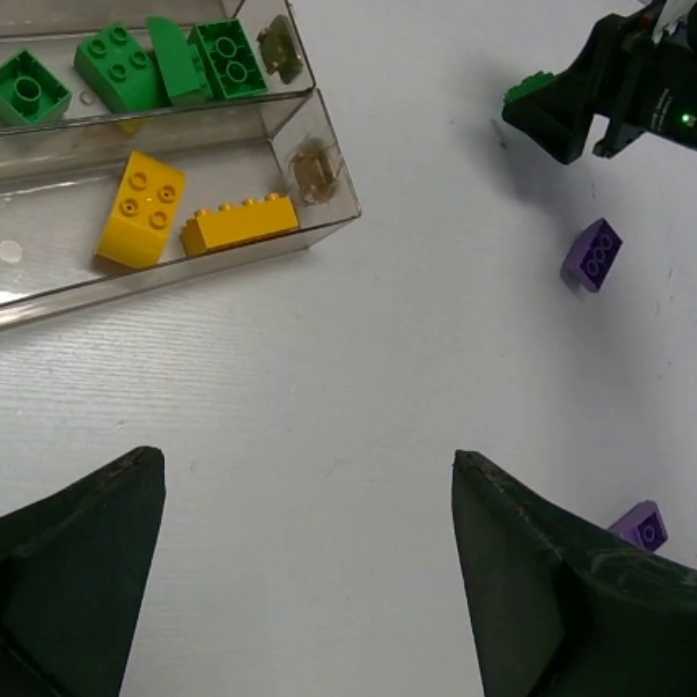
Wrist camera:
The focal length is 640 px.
Question: If someone wrongly assumed the purple lego at (x=595, y=251) and the green lego at (x=23, y=93) were equally far from the camera, would they overestimate or underestimate how big the purple lego at (x=595, y=251) is compared with the green lego at (x=23, y=93)?
Answer: underestimate

Question: If a sideways scanning beam hits the purple lego at (x=595, y=251) after the yellow lego at (x=150, y=194), is it travelling toward the right or left?
Answer: right

Question: Which way should I push the green lego at (x=23, y=93) to get it farther from the yellow lego at (x=150, y=194): right or left, from the camera's view?
Answer: left

Question: Where would you grab the purple lego at (x=595, y=251), its right or left side, to pull it out toward the nearest side edge of the image?
Answer: right

Question: Pulled directly away from the camera, would the purple lego at (x=595, y=251) lead the way ahead of the green lego at (x=23, y=93)?
Answer: yes

